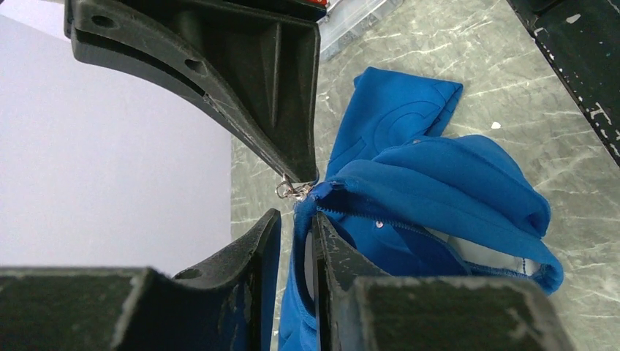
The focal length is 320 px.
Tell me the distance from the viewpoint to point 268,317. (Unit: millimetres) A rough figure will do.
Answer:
It's roughly 109 millimetres from the lens.
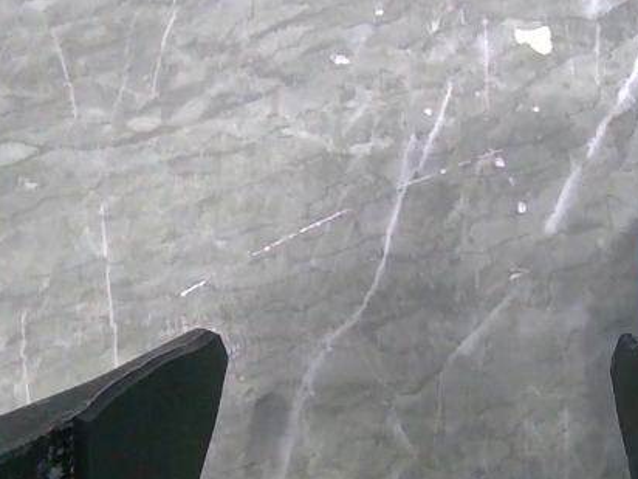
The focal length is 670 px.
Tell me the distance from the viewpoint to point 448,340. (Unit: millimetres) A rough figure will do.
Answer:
It's roughly 175 millimetres from the lens.
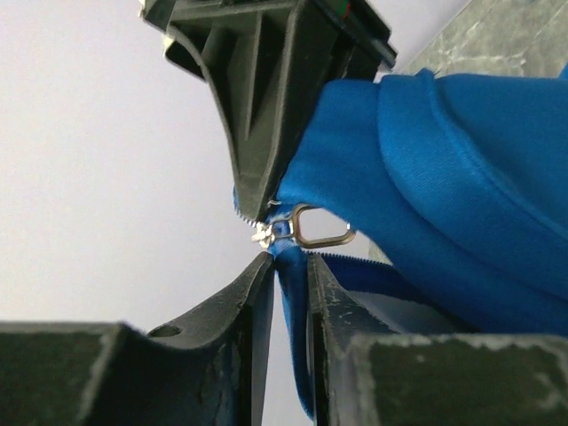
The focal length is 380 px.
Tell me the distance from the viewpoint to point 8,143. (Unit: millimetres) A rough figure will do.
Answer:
It's roughly 646 millimetres from the lens.
